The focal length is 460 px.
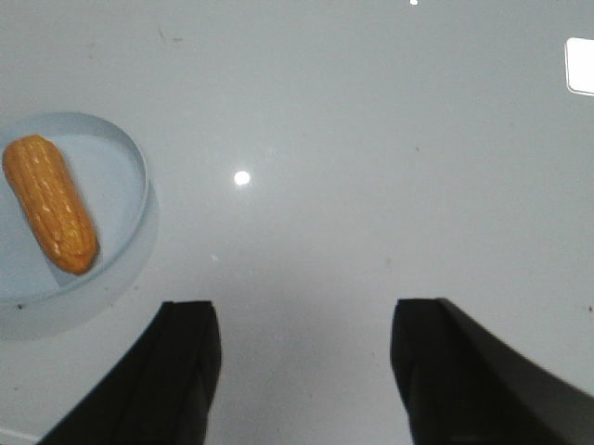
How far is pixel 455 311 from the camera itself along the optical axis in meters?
0.101

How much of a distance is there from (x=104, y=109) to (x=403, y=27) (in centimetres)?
32.0

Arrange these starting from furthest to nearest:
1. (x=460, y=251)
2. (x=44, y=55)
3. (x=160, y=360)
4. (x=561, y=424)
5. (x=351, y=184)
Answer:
(x=44, y=55), (x=351, y=184), (x=460, y=251), (x=160, y=360), (x=561, y=424)

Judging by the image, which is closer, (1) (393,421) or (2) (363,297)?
(1) (393,421)

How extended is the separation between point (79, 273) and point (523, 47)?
472 millimetres

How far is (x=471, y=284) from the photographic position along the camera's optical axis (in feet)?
1.178

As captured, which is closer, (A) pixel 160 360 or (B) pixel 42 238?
(A) pixel 160 360

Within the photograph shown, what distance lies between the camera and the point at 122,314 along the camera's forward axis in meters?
0.352

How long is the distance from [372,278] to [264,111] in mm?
193

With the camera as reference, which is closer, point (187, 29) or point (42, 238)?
point (42, 238)

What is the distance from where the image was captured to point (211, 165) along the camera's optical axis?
0.415m

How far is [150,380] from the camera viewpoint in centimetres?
8.2

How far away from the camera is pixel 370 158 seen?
415 millimetres

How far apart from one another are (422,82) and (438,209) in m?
0.143

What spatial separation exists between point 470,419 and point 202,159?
1.214 feet

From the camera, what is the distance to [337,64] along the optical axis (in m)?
0.470

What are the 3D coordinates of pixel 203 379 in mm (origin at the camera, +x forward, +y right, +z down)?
(93, -18, 34)

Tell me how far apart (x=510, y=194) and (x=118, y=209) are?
1.107 ft

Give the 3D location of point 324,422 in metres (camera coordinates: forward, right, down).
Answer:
(0.316, 0.021, 0.144)

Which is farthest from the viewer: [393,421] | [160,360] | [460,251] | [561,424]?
[460,251]

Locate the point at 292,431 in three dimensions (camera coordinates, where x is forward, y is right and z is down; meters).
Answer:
(0.314, -0.001, 0.150)

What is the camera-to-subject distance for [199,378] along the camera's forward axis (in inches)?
3.54

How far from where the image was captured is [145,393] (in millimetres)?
79
